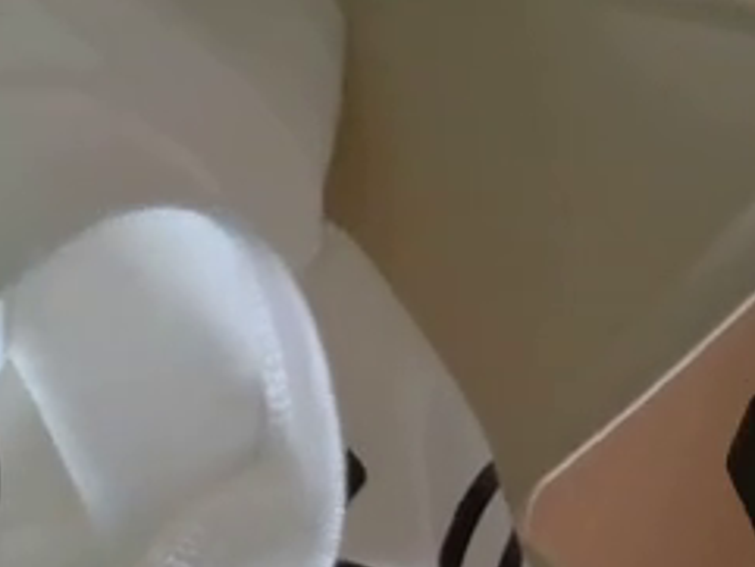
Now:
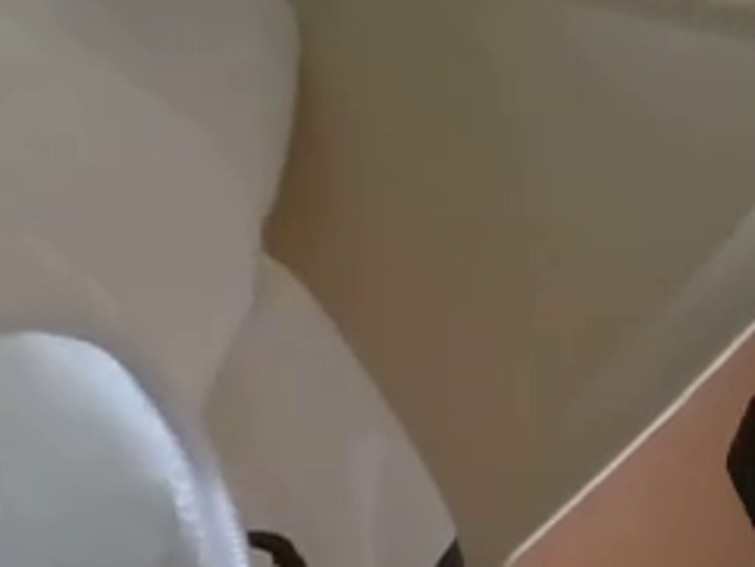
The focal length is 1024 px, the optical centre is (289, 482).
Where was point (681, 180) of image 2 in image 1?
[701, 161]
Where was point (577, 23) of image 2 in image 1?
[610, 20]
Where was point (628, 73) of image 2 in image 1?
[655, 65]
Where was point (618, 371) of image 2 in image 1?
[639, 329]
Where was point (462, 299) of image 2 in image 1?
[495, 266]
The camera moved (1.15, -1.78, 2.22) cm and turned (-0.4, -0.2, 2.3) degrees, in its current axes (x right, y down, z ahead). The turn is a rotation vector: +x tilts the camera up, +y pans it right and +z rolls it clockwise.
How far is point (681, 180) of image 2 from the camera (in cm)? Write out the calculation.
In image 1: (701, 161)
Lens distortion: small
Corrected for the turn = (701, 161) rotated by (0.4, 0.2, -2.3) degrees = (693, 136)
Disparity in y = 136 - 180 = -44 px
Pixels from centre = 136 - 482 = -346 px
Depth = (focal length × move down - pixels from centre × move ahead) / disparity = (1024 × (-1.78) - (-346) × 2.22) / (-44) = (-1822.72 - (-768.12)) / (-44) = -1054.6 / (-44) = 24.0 cm
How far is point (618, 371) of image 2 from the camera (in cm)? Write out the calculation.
In image 1: (639, 329)
Lens distortion: small
Corrected for the turn = (639, 329) rotated by (0.4, 0.2, -2.3) degrees = (637, 307)
Disparity in y = 307 - 371 = -64 px
Pixels from centre = 307 - 482 = -175 px
Depth = (focal length × move down - pixels from centre × move ahead) / disparity = (1024 × (-1.78) - (-175) × 2.22) / (-64) = (-1822.72 - (-388.5)) / (-64) = -1434.22 / (-64) = 22.4 cm
